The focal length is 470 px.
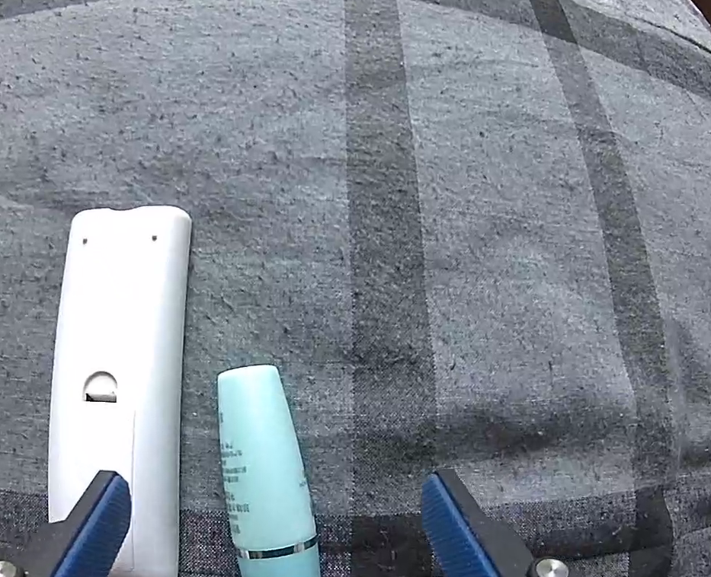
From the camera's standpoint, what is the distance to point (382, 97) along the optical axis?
0.630 feet

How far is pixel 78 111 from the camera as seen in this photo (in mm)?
168

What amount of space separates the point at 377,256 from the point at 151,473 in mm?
105

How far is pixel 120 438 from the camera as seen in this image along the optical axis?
12.3 cm

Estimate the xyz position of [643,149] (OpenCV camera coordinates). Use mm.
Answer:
(161, -81, 217)

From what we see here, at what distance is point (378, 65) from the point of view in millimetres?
198

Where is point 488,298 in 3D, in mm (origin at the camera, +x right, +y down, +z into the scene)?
(49, 3, 169)

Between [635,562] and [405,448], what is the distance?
11.6 centimetres

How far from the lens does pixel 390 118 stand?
0.618 feet

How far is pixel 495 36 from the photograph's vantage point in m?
0.222

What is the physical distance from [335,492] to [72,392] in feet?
0.295

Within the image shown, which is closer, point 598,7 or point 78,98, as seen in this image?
point 78,98

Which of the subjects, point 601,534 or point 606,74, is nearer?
point 601,534

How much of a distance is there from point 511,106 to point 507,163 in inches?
1.42

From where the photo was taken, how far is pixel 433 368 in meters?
0.156

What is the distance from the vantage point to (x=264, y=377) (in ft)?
0.443

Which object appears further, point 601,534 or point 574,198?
point 574,198
